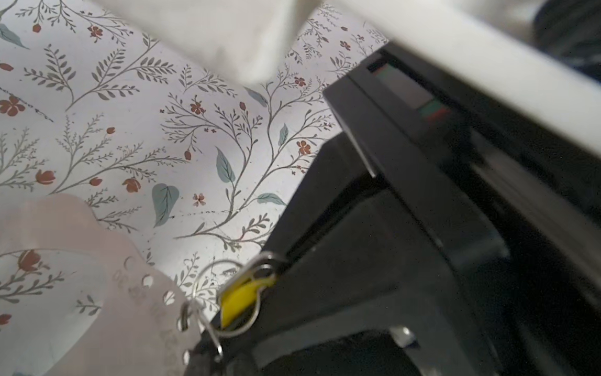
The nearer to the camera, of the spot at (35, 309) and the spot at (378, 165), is the spot at (378, 165).
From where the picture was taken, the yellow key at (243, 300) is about 95 mm away.
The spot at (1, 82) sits 212 mm from the camera.
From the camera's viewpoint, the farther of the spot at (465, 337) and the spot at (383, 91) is the spot at (383, 91).
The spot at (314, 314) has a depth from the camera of 84 mm.
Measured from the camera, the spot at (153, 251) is 216 mm away.
